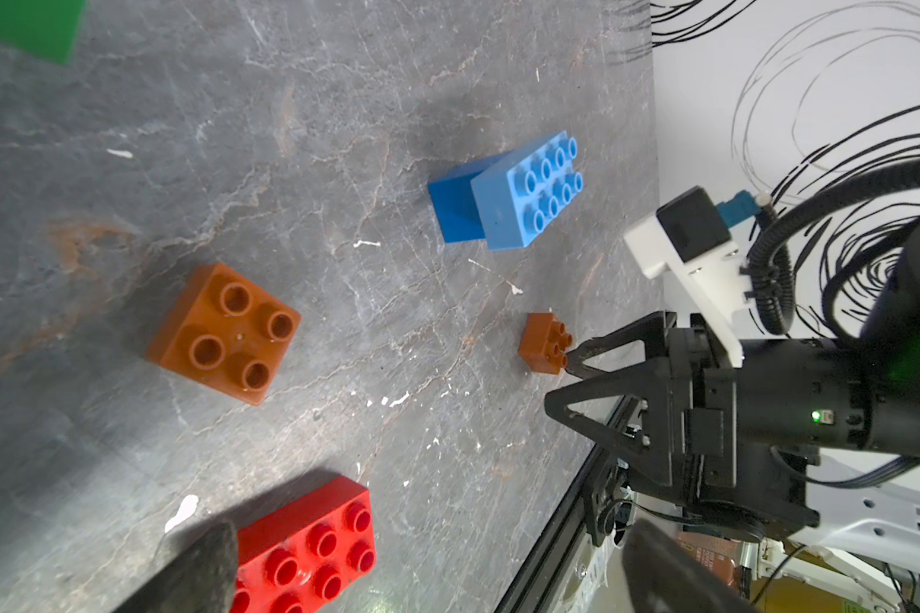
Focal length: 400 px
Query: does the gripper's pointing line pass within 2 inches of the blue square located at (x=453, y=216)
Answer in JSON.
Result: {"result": true}
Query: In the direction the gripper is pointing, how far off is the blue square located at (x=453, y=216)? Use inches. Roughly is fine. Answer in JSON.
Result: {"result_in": 6}
